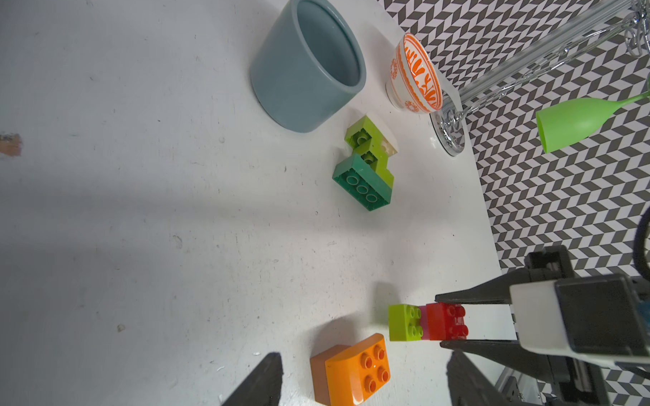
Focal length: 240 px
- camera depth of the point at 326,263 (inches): 9
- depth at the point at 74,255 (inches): 5
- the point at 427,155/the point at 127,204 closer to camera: point at 127,204
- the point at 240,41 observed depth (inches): 9
